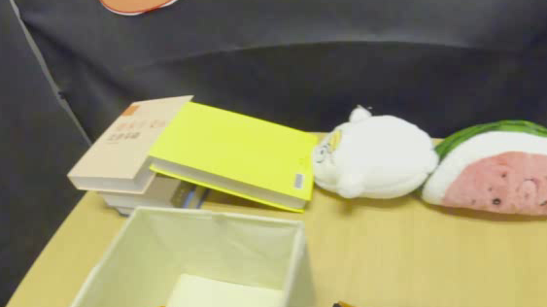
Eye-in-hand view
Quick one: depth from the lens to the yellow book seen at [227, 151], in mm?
Approximately 513 mm.
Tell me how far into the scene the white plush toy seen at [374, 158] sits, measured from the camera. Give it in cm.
Approximately 41.3 cm.
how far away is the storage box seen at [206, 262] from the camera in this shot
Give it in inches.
Approximately 15.6 in.
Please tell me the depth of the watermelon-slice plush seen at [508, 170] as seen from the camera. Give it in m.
Approximately 0.317 m.
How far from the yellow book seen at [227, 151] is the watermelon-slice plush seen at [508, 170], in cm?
Approximately 43.8 cm.
